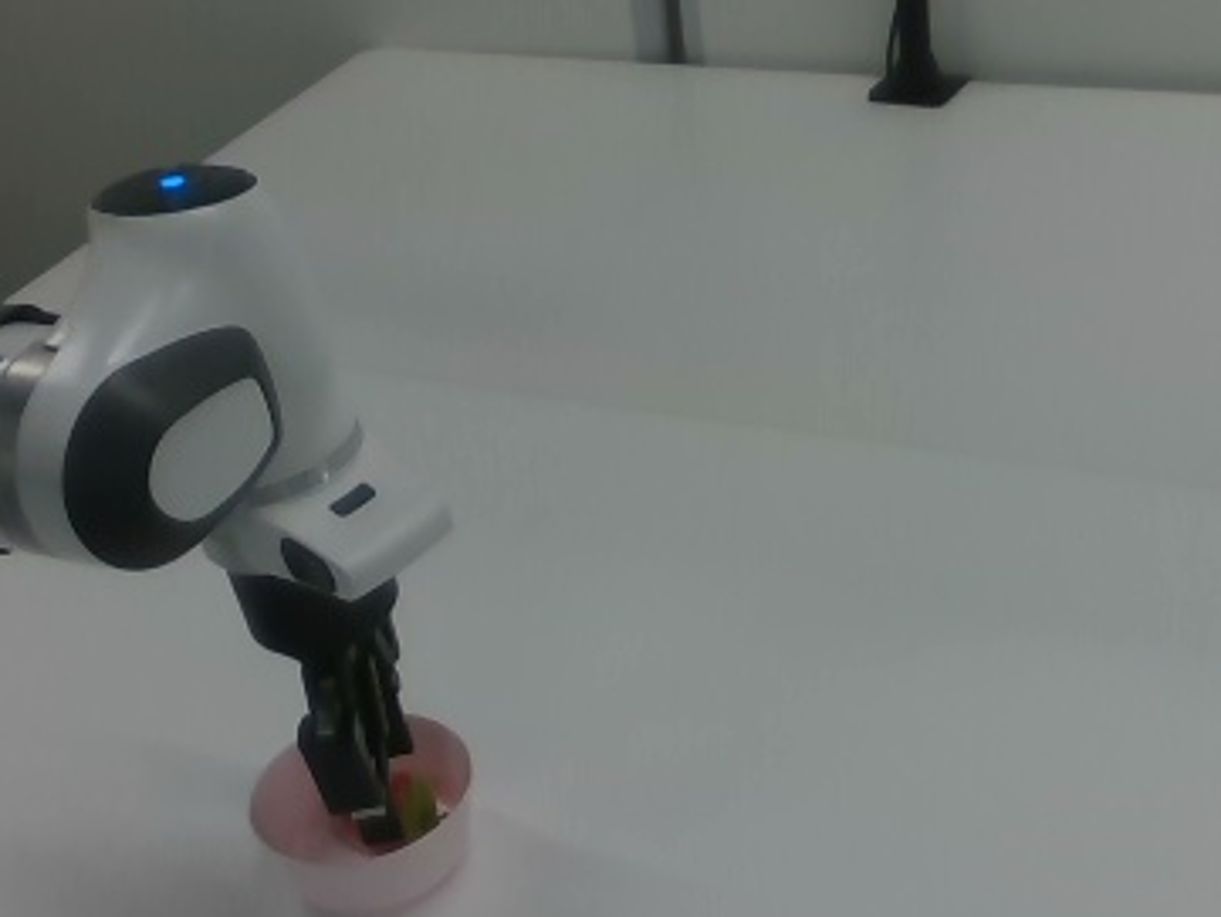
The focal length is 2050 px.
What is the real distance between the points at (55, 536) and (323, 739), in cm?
18.8
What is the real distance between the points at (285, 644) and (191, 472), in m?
0.157
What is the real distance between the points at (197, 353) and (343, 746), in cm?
21.6
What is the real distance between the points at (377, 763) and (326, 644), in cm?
7.4
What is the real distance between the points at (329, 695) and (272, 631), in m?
0.041
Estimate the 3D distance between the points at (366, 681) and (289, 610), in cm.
6.5
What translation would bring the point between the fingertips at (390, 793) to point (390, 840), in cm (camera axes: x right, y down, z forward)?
0.5, 1.8, -4.1
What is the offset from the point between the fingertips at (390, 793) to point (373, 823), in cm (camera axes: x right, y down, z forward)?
-0.3, 0.8, -4.8
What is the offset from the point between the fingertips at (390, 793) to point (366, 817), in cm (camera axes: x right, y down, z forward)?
-0.6, 0.5, -5.1
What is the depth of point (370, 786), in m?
0.974
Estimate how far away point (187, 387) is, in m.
0.819
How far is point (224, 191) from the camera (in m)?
0.851
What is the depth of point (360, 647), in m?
1.007
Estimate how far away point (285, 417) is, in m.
0.894
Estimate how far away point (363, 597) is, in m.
0.961
